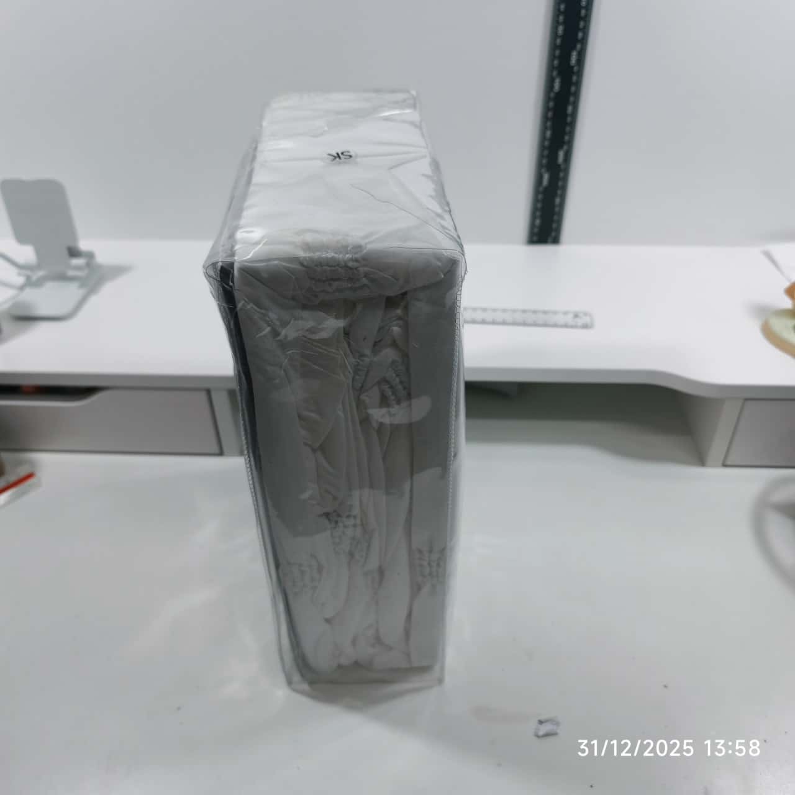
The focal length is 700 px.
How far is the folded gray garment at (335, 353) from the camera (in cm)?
47.7
